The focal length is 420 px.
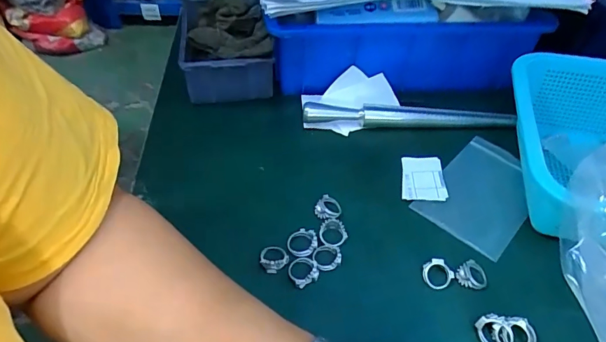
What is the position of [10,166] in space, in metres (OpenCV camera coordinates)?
(-0.125, -0.002, 0.180)

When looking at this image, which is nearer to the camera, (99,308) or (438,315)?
(99,308)

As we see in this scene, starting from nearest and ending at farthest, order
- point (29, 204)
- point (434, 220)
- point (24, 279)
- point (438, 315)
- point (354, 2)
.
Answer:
point (29, 204) → point (24, 279) → point (438, 315) → point (434, 220) → point (354, 2)

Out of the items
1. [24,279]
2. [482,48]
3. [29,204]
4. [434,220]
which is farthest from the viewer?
[482,48]

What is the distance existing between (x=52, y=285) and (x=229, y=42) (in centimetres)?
33.6

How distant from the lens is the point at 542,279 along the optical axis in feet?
1.040

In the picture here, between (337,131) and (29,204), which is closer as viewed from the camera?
(29,204)

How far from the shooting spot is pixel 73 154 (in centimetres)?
22.1

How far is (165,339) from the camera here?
0.755 ft

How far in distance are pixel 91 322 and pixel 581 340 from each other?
319 millimetres

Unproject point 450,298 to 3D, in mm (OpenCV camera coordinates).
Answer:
(108, 94, 310)

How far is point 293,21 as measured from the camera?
424 mm

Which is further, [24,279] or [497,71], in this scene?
[497,71]

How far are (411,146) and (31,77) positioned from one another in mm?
319

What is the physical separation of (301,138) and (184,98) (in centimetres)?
14.4

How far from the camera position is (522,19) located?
16.55 inches

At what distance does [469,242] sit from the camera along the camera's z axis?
0.337 meters

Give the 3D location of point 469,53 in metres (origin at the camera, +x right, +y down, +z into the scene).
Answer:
(0.171, -0.120, 0.432)

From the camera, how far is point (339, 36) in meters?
0.430

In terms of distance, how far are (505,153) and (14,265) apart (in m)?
0.401

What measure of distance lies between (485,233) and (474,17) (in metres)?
0.213

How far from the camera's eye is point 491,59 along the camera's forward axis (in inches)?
17.27

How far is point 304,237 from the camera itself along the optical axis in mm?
337
